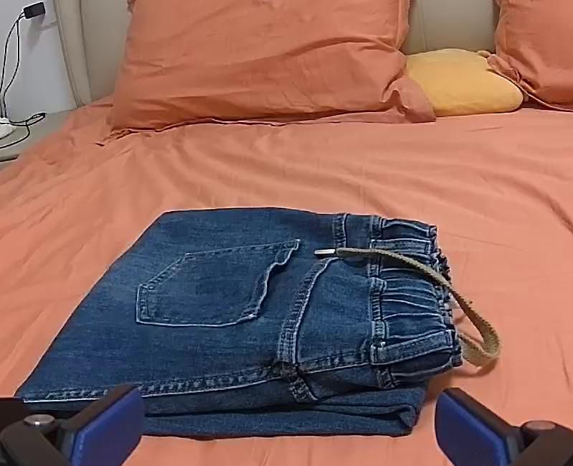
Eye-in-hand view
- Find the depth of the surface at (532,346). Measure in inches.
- It's about 15 in away.
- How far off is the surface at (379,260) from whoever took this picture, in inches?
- The camera is 17 in from the surface at (379,260).
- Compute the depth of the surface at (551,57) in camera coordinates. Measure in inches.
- I'd estimate 33 in.
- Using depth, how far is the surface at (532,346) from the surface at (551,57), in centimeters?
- Around 69 cm.
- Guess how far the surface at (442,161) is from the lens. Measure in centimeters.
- 71 cm from the camera.
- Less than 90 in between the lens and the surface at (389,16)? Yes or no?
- Yes
